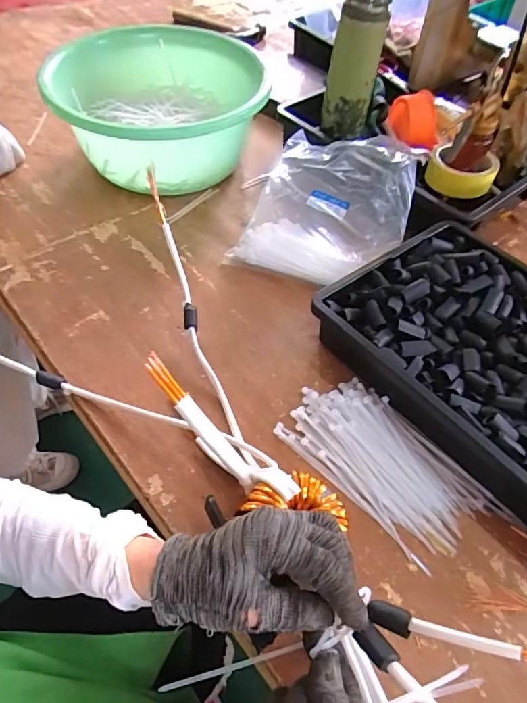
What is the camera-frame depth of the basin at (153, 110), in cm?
65.8
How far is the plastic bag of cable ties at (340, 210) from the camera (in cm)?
59.8
